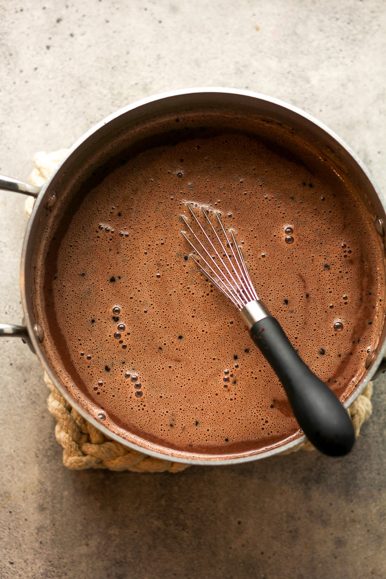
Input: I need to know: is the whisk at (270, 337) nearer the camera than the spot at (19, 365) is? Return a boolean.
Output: True
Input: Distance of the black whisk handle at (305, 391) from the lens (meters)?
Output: About 0.50 m.
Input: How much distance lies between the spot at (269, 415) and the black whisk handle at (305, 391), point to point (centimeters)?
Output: About 11 cm.
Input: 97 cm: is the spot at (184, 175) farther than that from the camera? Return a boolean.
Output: False
